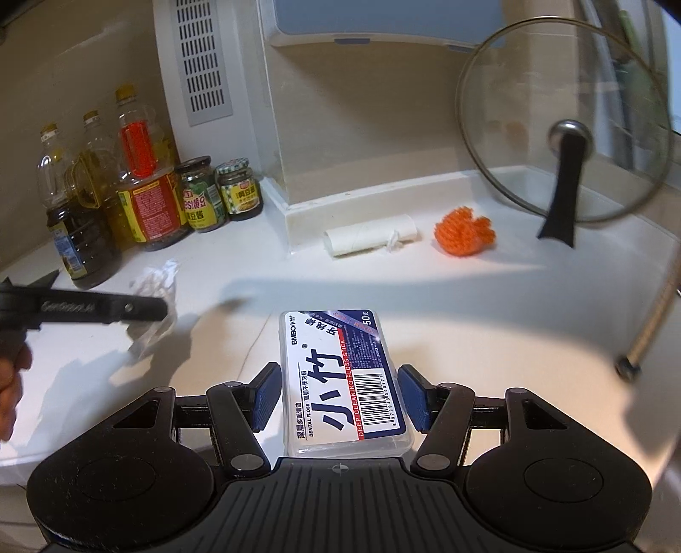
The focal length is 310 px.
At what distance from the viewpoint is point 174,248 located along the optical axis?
0.49 m

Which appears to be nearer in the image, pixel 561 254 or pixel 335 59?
pixel 335 59

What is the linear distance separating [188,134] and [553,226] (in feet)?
2.00

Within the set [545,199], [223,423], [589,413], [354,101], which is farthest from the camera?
[545,199]

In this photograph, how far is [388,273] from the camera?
353 millimetres

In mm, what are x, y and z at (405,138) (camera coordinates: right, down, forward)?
(93, -215, 396)

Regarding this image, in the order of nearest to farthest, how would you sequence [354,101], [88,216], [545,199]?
[354,101] → [88,216] → [545,199]

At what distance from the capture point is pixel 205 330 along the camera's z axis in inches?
12.10

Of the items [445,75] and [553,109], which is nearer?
[445,75]

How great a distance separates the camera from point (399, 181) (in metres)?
0.43

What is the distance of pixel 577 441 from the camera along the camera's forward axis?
0.171 feet

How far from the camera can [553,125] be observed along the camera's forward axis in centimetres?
29.3

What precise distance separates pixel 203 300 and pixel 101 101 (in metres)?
0.47

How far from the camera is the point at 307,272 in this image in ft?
1.22

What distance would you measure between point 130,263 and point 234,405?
51.9 cm

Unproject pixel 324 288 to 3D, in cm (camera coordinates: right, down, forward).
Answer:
(-1.5, -0.6, 34.3)

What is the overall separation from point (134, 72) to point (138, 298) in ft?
1.68

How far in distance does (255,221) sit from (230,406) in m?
0.48

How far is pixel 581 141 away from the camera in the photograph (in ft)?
0.88

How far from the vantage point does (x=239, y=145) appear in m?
0.53

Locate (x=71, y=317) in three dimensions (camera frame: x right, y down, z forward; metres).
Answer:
(-0.148, 0.013, 0.131)

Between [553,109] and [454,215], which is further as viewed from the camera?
[553,109]

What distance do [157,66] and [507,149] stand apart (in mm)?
643
